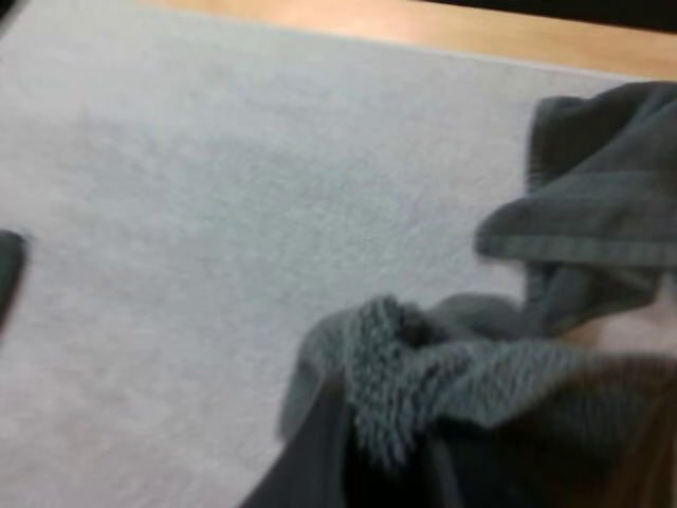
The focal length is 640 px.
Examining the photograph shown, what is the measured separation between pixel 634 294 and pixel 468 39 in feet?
0.902

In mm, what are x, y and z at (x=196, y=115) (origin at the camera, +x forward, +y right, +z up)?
(601, -139, 137)

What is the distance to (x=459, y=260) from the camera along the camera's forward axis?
489mm

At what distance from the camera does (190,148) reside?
0.585 meters

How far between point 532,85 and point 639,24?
0.114 meters

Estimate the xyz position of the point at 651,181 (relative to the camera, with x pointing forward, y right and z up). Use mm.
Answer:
(457, 214, 58)

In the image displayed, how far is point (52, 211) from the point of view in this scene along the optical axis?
58.3cm

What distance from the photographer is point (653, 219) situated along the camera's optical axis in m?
0.447

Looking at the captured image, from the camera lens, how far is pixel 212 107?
0.602m

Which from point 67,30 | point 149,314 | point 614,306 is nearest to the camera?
point 614,306

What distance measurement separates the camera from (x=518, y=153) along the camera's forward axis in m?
0.519

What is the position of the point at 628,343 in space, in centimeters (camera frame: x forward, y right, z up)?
(44.1, 19.2, -5.4)

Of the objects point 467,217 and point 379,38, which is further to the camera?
point 379,38

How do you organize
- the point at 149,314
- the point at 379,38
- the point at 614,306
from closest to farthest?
the point at 614,306, the point at 149,314, the point at 379,38

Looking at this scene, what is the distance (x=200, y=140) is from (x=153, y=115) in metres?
0.061

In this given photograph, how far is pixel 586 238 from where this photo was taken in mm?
452

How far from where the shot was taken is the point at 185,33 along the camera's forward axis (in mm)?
652

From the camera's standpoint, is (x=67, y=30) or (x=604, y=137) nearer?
(x=604, y=137)

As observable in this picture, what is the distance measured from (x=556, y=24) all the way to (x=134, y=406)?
1.563 ft

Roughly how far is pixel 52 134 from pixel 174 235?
7.32 inches

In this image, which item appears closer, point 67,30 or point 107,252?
point 107,252

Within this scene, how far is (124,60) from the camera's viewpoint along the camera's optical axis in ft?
2.137

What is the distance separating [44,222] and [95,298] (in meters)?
0.101
